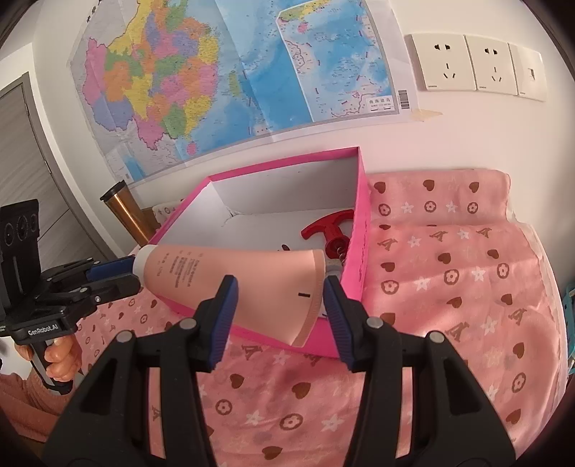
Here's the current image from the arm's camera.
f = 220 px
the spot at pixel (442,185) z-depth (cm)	25.7
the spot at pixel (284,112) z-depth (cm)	31.7
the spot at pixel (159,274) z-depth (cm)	15.4
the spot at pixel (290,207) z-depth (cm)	39.6
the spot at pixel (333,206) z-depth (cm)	36.0
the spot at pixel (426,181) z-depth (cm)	26.8
